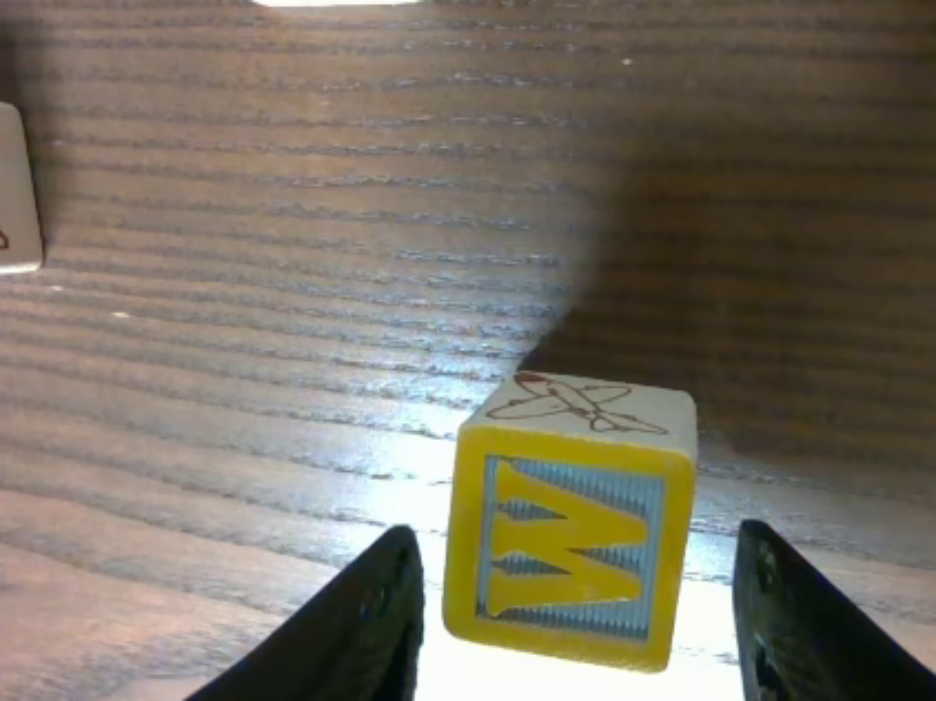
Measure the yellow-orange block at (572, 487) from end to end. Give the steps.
Physical size ~ 3.9 cm
Opposite edges: (549, 653), (588, 379)
Apparent size = sqrt((588 - 549)**2 + (653 - 379)**2) = 277 px
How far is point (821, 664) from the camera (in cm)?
6.4
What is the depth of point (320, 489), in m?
0.13
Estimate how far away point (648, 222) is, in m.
0.11
